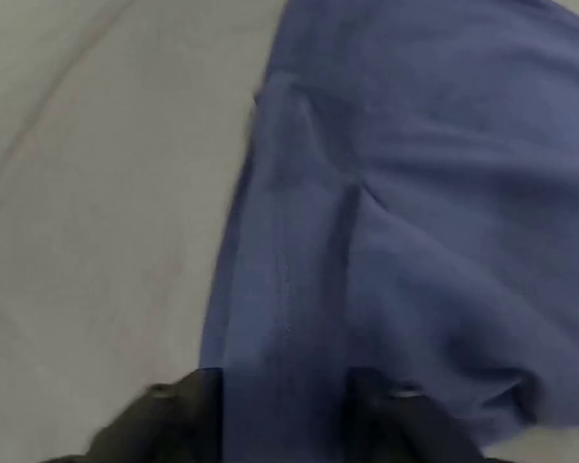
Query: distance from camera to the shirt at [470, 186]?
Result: around 17.5 cm
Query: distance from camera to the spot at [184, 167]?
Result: around 14.8 cm
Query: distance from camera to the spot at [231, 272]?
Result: around 13.7 cm
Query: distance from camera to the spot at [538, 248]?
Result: around 16.9 cm
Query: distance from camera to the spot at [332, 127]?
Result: around 18.2 cm
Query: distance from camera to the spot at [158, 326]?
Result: around 12.3 cm
